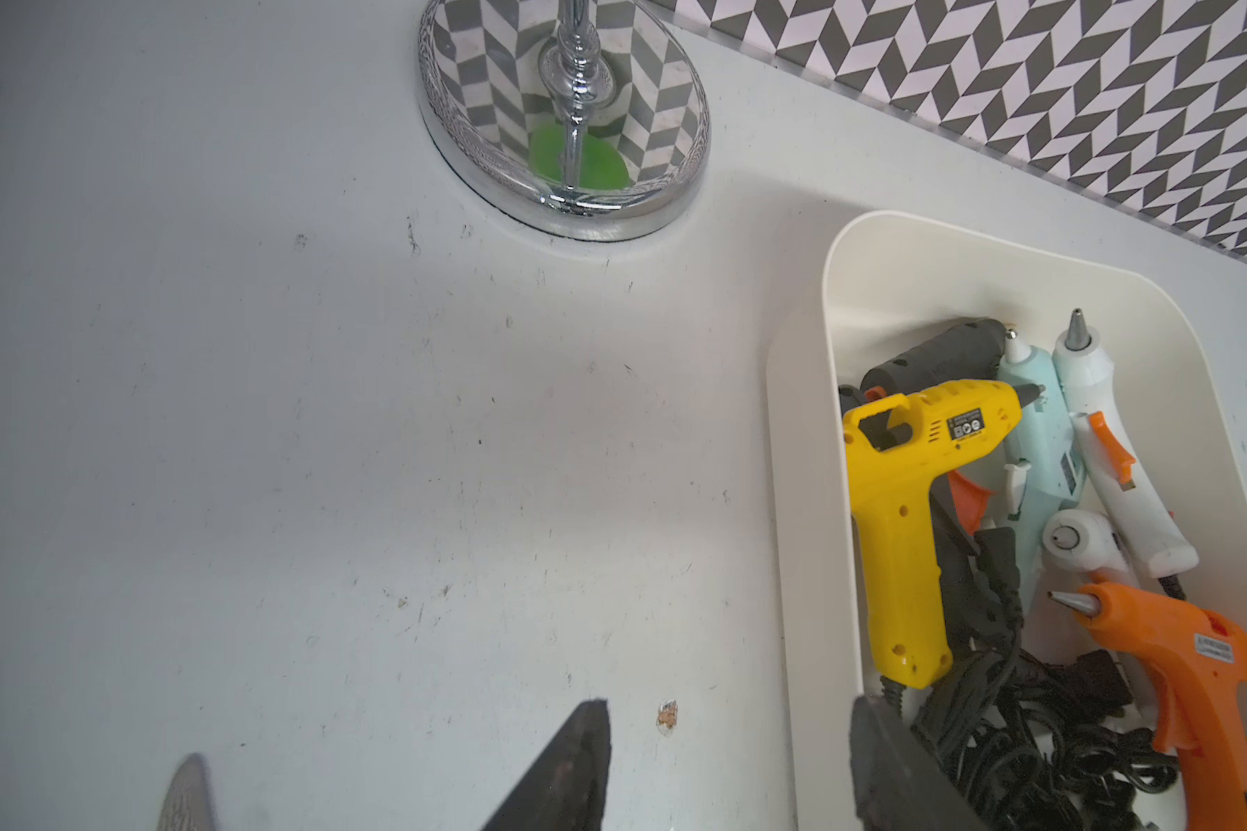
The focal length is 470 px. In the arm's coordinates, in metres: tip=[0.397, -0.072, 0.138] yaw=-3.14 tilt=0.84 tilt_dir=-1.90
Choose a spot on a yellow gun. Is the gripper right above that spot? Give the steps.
Yellow gun: at (948, 423)
Going straight down, the gripper lands at: (594, 636)
Gap right in the image ≈ 0.148 m
Gap up in the image ≈ 0.086 m
Image right, in the arm's axes = (cos(yaw), sin(yaw)) = (cos(-3.14), sin(-3.14)) = (-1.000, -0.002)
Image up, in the arm's axes = (-sin(yaw), cos(yaw)) = (0.002, -1.000)
Move = gap right · image right + gap up · image up = 0.148 · (-1.000, -0.002) + 0.086 · (0.002, -1.000) = (-0.148, -0.086) m
Goal = tip + move = (0.397, -0.072) + (-0.148, -0.086) = (0.249, -0.158) m
Length of the move = √((-0.148)² + (-0.086)²) = 0.171 m
Lined up (within 0.02 m)? 0.171 ≥ 0.02, so no
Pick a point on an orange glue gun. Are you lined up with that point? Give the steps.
Orange glue gun: at (1190, 646)
Going straight down, the gripper lands at: (594, 636)
Gap right in the image ≈ 0.258 m
Gap up in the image ≈ -0.006 m
Image right, in the arm's axes = (cos(yaw), sin(yaw)) = (cos(-3.14), sin(-3.14)) = (-1.000, -0.002)
Image up, in the arm's axes = (-sin(yaw), cos(yaw)) = (0.002, -1.000)
Move = gap right · image right + gap up · image up = 0.258 · (-1.000, -0.002) + (-0.006) · (0.002, -1.000) = (-0.258, 0.005) m
Goal = tip + move = (0.397, -0.072) + (-0.258, 0.005) = (0.139, -0.067) m
Length of the move = √((-0.258)² + 0.005²) = 0.258 m
Lined up (within 0.02 m)? 0.258 ≥ 0.02, so no
